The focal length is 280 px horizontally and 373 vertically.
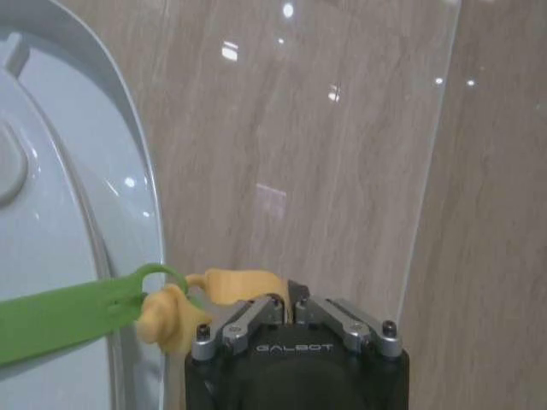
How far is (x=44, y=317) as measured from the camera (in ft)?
0.43

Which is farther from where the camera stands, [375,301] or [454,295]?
[375,301]

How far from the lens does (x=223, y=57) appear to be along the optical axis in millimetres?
446

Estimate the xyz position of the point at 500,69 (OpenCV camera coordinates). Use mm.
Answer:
(304, -141, 368)

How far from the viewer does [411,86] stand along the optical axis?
1.545 feet

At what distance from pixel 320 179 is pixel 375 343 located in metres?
0.35

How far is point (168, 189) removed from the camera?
0.45 metres

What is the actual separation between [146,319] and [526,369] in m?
0.35

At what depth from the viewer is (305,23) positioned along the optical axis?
451 mm

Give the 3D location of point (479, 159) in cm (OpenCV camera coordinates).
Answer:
(28.0, -5.1, 37.5)

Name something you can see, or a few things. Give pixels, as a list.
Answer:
- yellow-green band [68, 312]

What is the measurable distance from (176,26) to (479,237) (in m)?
0.49

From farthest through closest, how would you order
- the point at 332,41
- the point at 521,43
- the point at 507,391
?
the point at 332,41, the point at 521,43, the point at 507,391

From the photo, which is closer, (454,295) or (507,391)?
(507,391)

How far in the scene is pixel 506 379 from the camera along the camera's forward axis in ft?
0.94

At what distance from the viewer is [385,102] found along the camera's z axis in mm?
469

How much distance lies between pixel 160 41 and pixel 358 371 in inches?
18.18

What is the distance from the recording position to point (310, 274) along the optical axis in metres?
0.47
